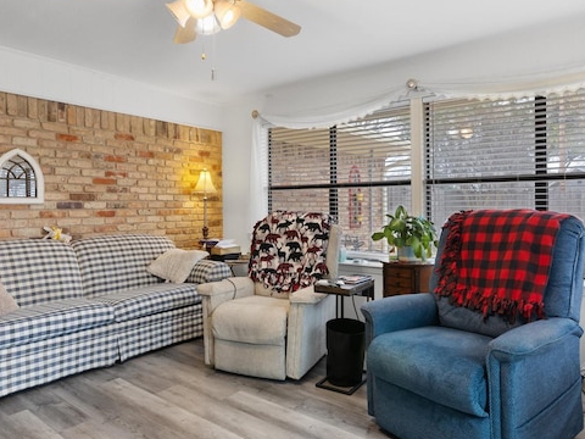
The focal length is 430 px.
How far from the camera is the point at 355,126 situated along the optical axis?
13.7 feet

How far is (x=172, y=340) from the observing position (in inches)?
143

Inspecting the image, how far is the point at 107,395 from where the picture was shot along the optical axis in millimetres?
2750

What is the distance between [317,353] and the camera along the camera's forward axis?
122 inches

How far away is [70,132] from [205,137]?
153 cm

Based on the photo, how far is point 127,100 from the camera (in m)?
4.26

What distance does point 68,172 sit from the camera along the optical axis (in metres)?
3.85

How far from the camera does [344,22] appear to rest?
2.91m

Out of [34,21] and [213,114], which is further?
[213,114]

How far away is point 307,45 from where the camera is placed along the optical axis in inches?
132

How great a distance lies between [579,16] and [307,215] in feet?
7.68

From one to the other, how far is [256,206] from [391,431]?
3.04 m

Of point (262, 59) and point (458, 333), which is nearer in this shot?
point (458, 333)

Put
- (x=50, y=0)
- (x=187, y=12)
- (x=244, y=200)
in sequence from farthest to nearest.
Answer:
(x=244, y=200) → (x=50, y=0) → (x=187, y=12)

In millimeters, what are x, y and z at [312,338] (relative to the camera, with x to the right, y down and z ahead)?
(142, 813, 3009)

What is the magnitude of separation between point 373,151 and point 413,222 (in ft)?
3.53

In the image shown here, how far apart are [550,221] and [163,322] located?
2846 mm

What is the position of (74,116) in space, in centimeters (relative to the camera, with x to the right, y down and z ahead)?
(-193, -92, 387)

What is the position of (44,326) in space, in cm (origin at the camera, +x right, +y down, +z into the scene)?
(-158, 67, 284)

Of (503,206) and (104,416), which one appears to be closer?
(104,416)

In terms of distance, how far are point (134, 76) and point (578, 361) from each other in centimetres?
410

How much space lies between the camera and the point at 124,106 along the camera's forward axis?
167 inches

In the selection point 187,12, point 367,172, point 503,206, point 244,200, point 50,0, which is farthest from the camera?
point 244,200
